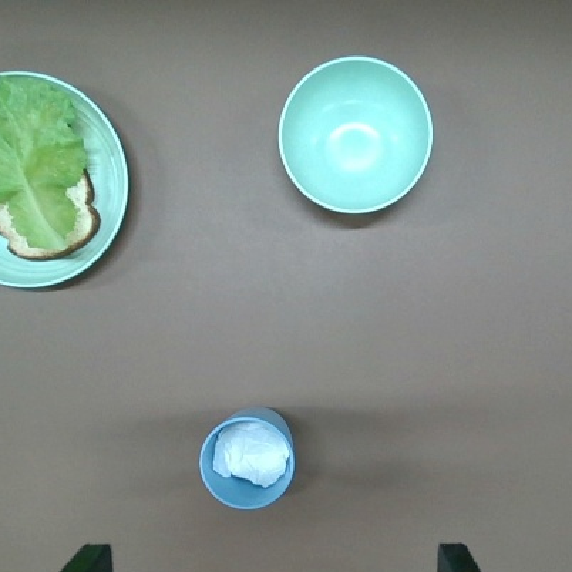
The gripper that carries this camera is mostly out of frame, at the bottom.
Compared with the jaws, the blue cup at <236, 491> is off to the left.
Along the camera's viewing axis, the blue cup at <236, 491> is 19.2 inches out.
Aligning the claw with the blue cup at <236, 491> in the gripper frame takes 2.2 inches to the left and 3.7 inches down.
